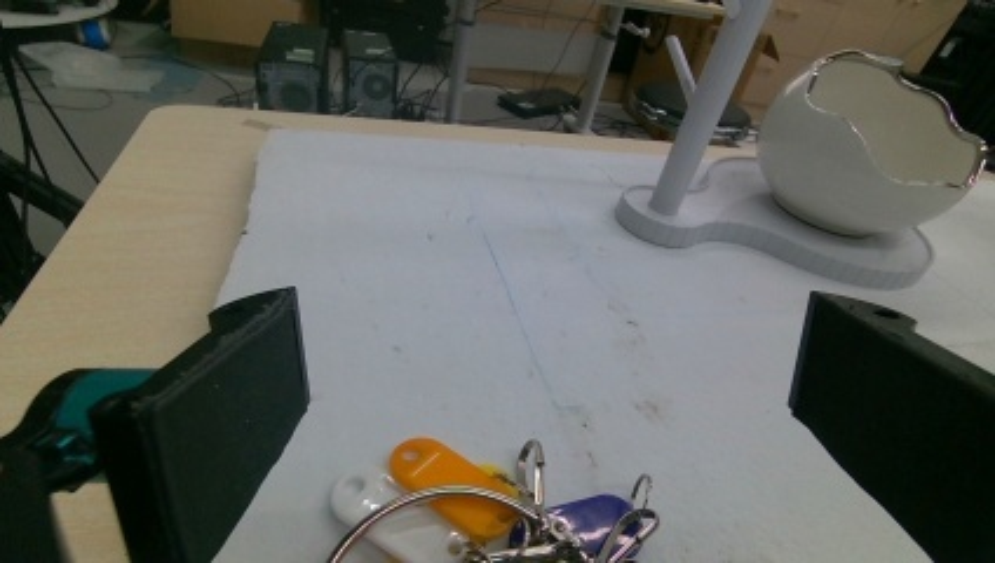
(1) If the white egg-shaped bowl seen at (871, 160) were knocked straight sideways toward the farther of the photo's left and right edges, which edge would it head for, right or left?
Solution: left
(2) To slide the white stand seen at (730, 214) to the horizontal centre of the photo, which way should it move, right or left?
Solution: left
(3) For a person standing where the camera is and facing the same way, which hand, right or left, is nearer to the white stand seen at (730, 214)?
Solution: right
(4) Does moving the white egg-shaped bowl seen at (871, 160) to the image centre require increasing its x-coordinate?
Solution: no
